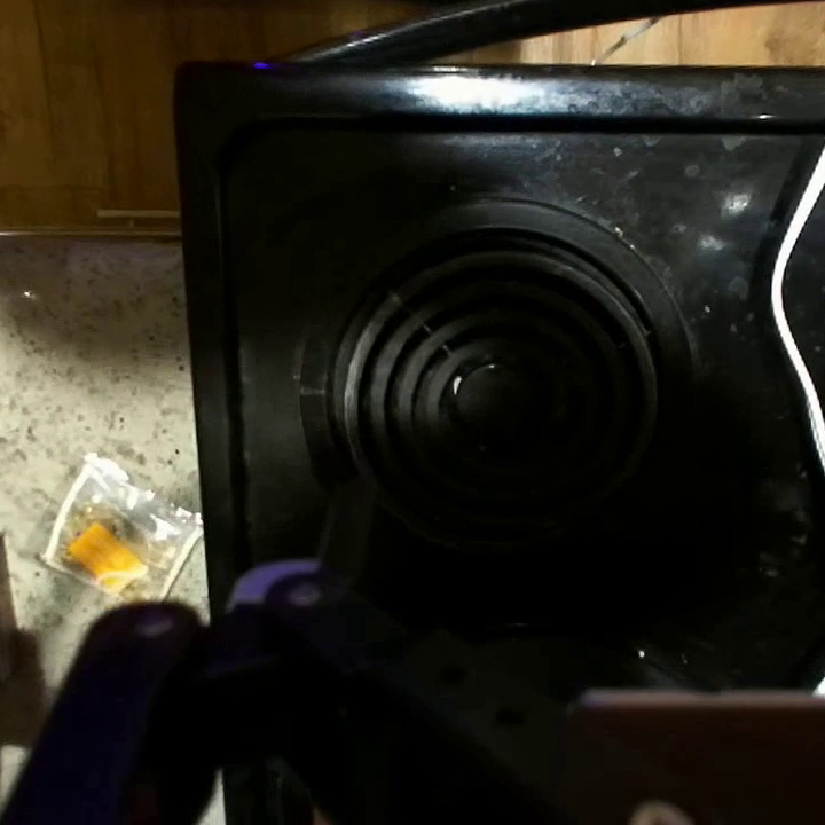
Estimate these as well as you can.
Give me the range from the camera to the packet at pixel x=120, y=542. 46.2 centimeters
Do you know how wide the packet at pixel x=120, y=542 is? 7.3 centimeters
